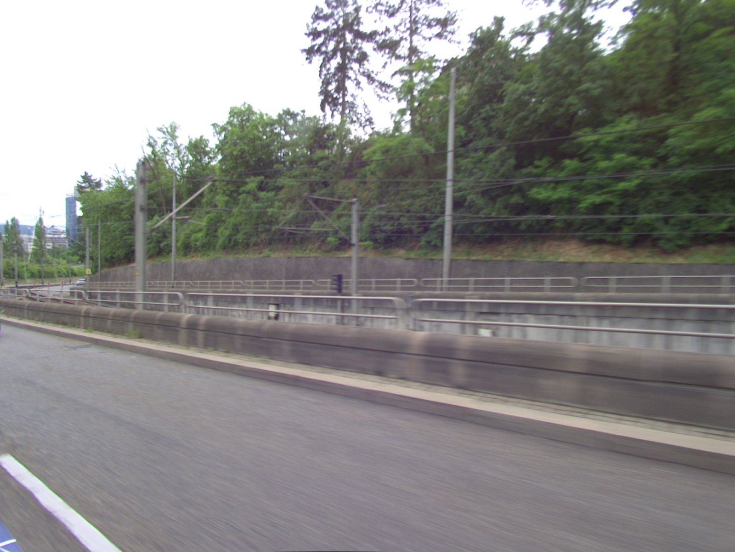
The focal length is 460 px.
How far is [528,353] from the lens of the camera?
14.0 meters

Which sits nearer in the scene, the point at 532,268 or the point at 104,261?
the point at 532,268

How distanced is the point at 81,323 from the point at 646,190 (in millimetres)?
22642

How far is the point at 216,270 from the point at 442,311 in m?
28.2

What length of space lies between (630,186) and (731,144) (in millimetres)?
3471

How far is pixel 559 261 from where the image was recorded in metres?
21.3

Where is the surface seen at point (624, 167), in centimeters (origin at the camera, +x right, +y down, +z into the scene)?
(1150, -476, 2158)

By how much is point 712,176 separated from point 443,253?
12082mm

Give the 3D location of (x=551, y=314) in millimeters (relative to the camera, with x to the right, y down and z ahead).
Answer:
(5223, 1076, 13568)

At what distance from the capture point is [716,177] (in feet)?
65.1

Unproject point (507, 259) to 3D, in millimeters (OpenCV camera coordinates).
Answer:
(6926, -797, 23419)

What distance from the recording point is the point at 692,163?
771 inches

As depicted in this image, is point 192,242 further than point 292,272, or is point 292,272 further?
point 192,242

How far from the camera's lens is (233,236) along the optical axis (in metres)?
40.6

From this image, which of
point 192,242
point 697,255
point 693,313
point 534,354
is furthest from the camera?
point 192,242

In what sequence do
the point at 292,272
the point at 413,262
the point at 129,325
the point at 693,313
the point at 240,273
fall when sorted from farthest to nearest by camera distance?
the point at 240,273
the point at 292,272
the point at 413,262
the point at 693,313
the point at 129,325

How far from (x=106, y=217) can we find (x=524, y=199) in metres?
57.5

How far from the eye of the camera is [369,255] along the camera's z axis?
29.5 meters

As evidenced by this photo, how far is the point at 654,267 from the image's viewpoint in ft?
62.9

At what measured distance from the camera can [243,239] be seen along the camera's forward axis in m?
39.1

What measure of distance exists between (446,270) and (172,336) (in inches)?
691

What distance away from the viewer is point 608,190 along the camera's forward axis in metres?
21.5

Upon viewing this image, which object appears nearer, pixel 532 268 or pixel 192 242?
pixel 532 268
